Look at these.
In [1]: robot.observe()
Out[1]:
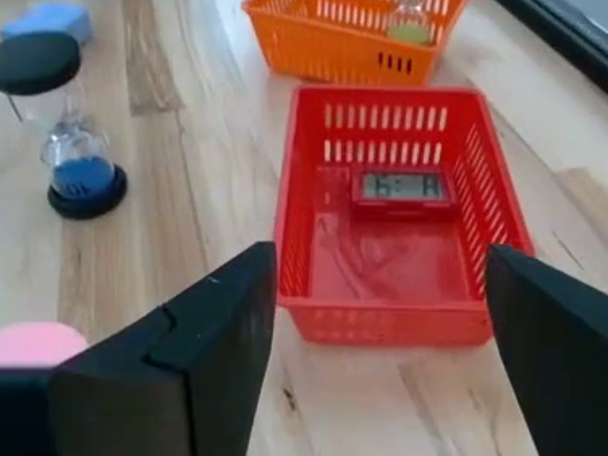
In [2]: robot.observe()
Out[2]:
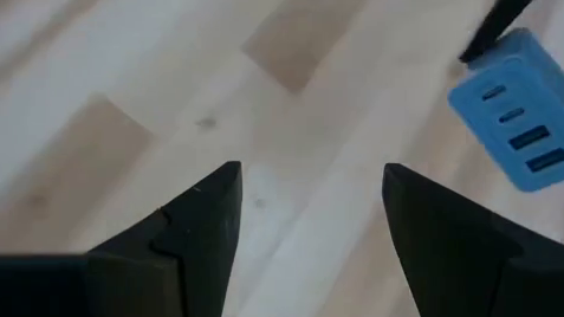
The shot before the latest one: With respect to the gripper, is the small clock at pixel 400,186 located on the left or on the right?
right
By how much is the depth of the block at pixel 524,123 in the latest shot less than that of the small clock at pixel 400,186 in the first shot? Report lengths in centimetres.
19.0
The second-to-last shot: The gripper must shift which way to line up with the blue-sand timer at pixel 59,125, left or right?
left
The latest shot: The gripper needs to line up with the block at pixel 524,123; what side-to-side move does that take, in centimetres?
7.1 right
